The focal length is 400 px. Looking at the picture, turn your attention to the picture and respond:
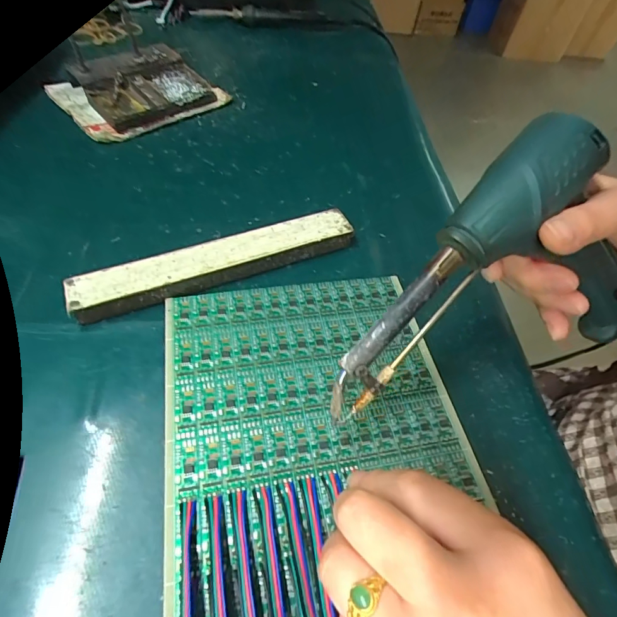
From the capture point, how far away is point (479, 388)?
25.2cm

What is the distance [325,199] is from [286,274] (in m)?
0.10

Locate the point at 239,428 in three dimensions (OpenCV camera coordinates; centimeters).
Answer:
(-3.9, 6.7, 22.7)

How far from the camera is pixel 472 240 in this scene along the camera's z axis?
0.20m

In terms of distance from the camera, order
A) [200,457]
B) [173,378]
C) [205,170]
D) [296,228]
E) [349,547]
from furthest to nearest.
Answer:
1. [205,170]
2. [296,228]
3. [173,378]
4. [200,457]
5. [349,547]

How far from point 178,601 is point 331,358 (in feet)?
0.48

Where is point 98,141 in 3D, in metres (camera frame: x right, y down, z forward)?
(-0.196, -0.156, 0.377)

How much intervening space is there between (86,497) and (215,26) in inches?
23.17

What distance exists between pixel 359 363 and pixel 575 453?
18.6 cm

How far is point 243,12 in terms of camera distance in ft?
1.81

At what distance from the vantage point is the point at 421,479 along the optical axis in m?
0.16

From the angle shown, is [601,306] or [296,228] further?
[296,228]

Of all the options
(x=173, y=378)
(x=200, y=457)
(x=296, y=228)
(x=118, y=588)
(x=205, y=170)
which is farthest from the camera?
(x=205, y=170)

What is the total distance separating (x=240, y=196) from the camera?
35.0 cm

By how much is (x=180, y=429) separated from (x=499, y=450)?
0.18 metres

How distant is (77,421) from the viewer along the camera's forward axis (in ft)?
0.73

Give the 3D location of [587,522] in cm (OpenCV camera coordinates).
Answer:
(14.4, 11.1, 20.9)

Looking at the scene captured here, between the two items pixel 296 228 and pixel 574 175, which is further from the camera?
pixel 296 228

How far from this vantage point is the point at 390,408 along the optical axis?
9.47 inches

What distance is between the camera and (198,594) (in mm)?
180

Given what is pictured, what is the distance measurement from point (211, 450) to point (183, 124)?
0.33 meters

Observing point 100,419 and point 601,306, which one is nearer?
point 100,419

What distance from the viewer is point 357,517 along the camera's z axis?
0.480 feet
